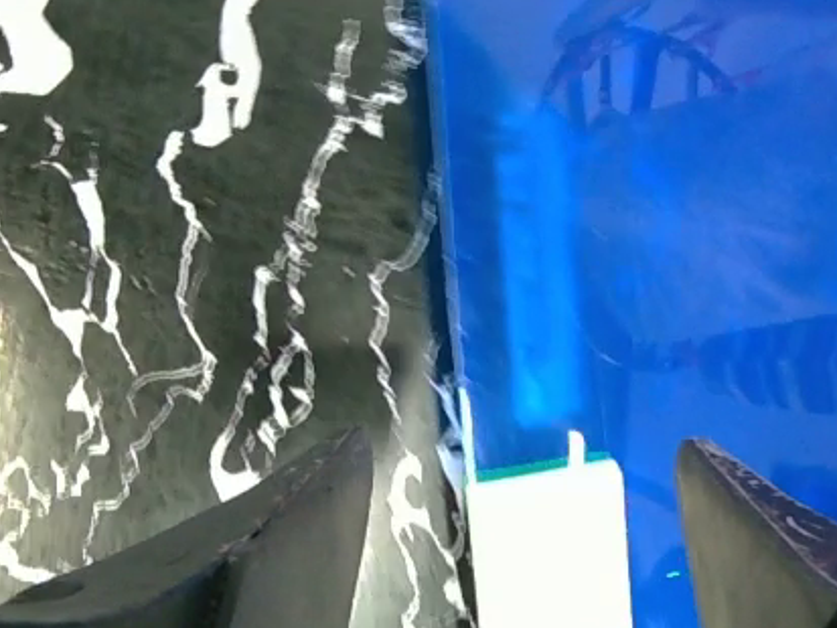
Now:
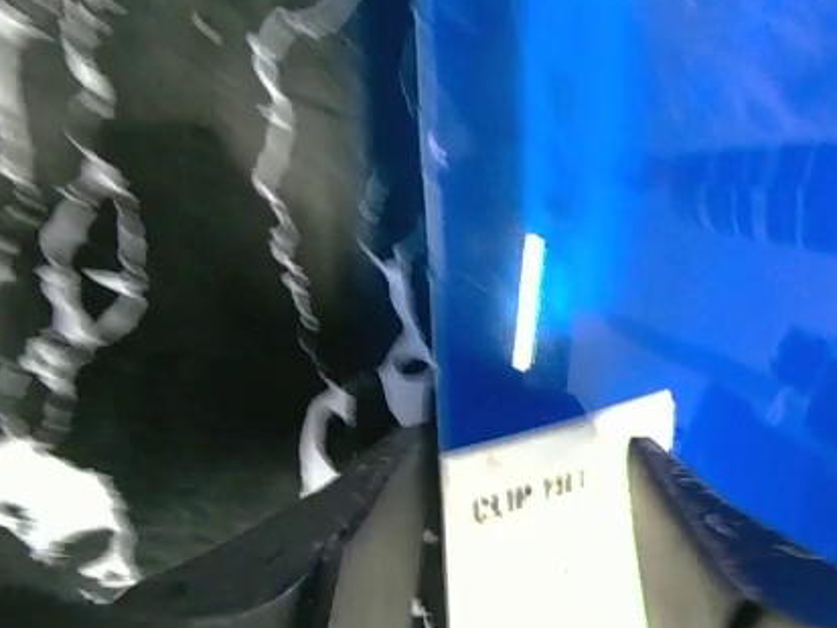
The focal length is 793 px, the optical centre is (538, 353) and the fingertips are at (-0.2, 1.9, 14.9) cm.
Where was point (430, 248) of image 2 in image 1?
[461, 375]
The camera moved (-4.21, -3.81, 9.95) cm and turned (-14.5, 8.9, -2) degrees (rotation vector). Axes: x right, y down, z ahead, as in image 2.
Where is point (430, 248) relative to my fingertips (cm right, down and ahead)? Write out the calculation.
Same point in image 1: (461, 375)
Lens distortion: small
Corrected for the turn = (461, 375) rotated by (14.5, -8.9, 2) degrees = (332, 163)
Parallax in x = 332 − 430 = -98 px
Pixels from centre = 332 − 538 = -206 px
Depth = (focal length × move right − pixels from centre × move ahead) / parallax = (793 × (-4.21) − (-206) × 9.95) / (-98) = (-3338.53 − (-2049.7)) / (-98) = -1288.83 / (-98) = 13.2 cm
Right of the camera = (x − centre x) × depth / focal length = (430 − 538) × 13.2 / 793 = -1.8 cm
Down from the camera = (y − centre y) × depth / focal length = (248 − 353) × 13.2 / 793 = -1.7 cm
Offset = (right, down, depth) − fingertips = (-1.8, -1.7, 13.2) − (-0.2, 1.9, 14.9) = (-1.6, -3.6, -1.7) cm
Between the fingers? no
